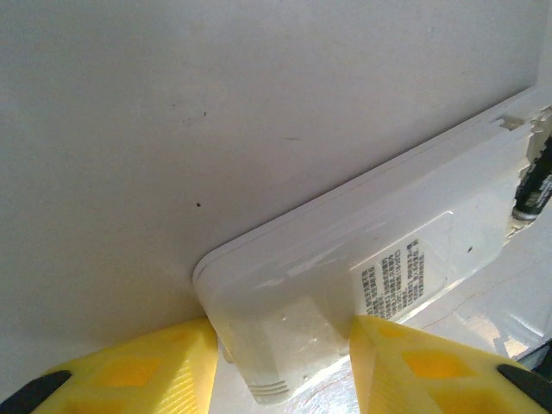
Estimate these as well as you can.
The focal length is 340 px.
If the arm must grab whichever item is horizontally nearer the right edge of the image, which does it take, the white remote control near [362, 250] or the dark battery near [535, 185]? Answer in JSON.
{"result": "the dark battery"}

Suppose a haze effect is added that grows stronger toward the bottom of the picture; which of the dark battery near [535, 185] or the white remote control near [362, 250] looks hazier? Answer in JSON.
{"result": "the white remote control"}

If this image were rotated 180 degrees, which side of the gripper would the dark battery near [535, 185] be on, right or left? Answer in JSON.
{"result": "left"}

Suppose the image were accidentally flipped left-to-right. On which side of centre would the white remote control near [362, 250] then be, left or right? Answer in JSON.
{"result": "left"}

